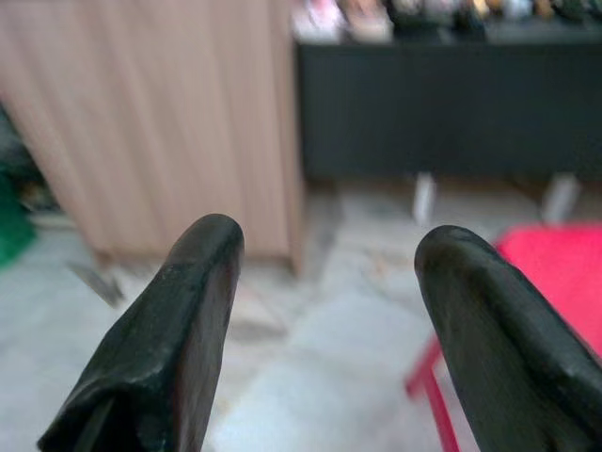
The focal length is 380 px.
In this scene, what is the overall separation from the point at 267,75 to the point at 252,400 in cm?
64.4

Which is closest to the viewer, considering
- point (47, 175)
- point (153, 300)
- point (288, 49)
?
point (153, 300)

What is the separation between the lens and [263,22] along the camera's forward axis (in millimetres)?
647

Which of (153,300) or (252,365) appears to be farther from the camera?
(252,365)

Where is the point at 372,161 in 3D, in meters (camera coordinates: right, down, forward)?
(0.177, -0.165, 1.000)

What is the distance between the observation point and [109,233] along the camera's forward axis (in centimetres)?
98.0

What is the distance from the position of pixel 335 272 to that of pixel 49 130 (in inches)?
29.70

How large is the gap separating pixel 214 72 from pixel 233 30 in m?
0.085

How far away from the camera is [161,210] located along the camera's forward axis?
925 millimetres

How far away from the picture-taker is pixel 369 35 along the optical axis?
0.845m

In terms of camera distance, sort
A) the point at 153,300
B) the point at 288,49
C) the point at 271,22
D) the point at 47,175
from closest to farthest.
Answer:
the point at 153,300 → the point at 271,22 → the point at 288,49 → the point at 47,175

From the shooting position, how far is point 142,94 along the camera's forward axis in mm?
744

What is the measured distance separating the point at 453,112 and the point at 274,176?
1.492ft

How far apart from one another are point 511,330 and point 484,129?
38.83 inches

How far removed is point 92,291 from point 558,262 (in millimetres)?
1052

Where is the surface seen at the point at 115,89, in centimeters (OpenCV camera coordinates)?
(-36.8, -26.1, 74.0)

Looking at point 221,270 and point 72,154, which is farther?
point 72,154

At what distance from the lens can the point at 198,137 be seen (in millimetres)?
797

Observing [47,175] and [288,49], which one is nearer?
[288,49]

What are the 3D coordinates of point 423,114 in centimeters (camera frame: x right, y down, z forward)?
(28.3, -26.3, 91.4)

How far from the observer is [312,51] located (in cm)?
84.2

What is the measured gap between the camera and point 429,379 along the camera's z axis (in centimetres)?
69.3

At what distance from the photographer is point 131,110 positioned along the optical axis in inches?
30.24
